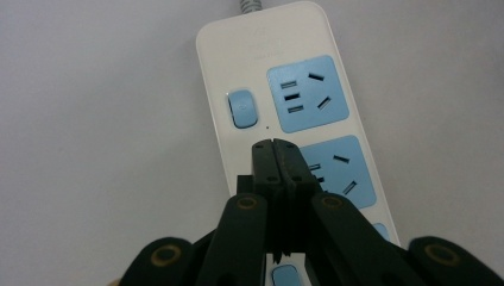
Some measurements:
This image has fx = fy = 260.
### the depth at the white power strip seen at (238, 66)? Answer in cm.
Approximately 13.3 cm.

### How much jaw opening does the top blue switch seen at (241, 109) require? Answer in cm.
Close to 1.2 cm.

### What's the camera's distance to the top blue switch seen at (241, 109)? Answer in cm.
About 12.8 cm from the camera.

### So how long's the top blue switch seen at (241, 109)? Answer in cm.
I make the top blue switch seen at (241, 109) about 1.9 cm.

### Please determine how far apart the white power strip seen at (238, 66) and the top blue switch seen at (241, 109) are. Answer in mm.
Just about 23 mm.

